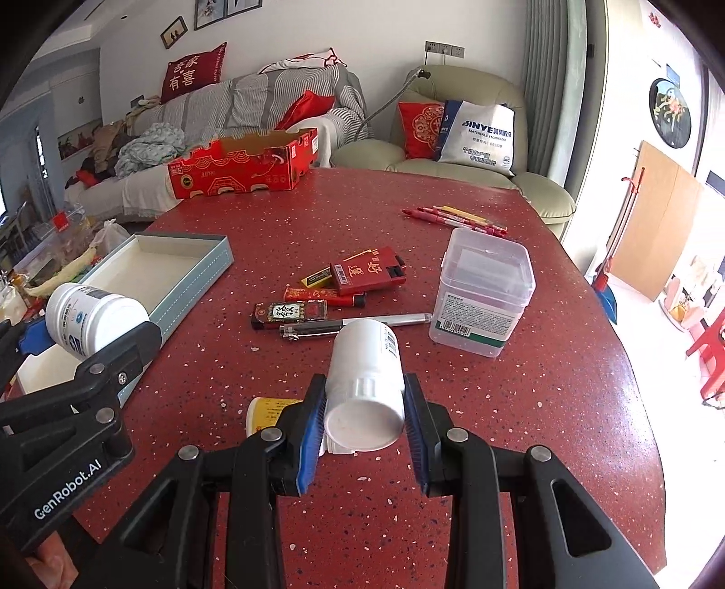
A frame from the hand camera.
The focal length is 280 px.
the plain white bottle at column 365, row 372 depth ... 102 millimeters.
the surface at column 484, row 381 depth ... 202 millimeters.
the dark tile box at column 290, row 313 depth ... 236 millimeters.
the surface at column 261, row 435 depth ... 74 millimeters.
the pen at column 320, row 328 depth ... 226 millimeters.
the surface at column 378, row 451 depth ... 163 millimeters.
